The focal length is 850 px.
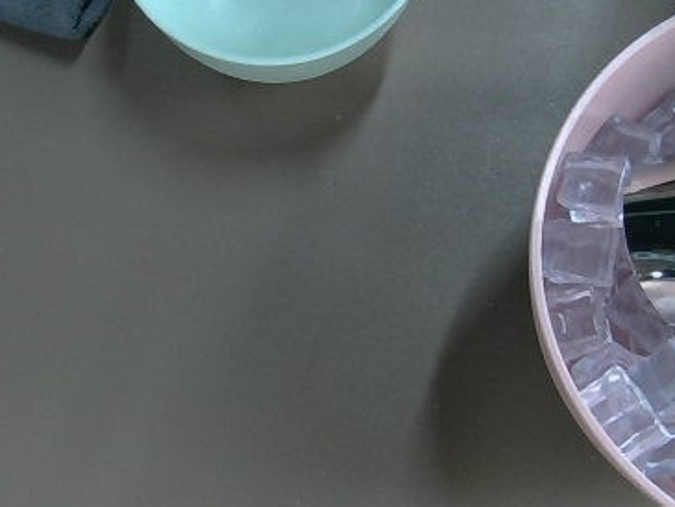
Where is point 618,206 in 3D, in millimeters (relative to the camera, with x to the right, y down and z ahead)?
(99, -16, 307)

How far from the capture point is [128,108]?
40.7 centimetres

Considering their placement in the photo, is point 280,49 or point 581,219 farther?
point 280,49

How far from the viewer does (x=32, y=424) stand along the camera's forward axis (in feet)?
1.206

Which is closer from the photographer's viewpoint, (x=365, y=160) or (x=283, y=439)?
(x=283, y=439)

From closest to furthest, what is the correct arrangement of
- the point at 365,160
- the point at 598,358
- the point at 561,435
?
the point at 598,358 < the point at 561,435 < the point at 365,160

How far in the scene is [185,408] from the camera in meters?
0.368

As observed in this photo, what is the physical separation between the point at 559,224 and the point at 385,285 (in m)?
0.094

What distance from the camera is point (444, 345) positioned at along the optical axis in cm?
37.4

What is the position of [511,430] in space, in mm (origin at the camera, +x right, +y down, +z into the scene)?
(74, 76, 363)

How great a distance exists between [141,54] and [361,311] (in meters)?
0.163

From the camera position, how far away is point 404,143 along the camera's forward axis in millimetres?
399

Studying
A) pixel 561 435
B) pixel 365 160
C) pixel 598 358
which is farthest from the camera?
pixel 365 160

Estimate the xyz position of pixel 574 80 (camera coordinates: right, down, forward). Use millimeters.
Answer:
(109, -79, 406)

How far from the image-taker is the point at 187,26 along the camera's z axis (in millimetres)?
387

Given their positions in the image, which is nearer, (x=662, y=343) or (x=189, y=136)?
(x=662, y=343)

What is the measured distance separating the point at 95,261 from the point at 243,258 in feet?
0.222

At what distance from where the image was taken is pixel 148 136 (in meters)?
0.403

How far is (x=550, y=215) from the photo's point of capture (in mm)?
311

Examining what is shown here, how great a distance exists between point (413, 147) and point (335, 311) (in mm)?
85

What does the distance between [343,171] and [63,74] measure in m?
0.142

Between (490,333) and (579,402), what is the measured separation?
0.104 metres

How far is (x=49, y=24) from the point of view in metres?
0.406
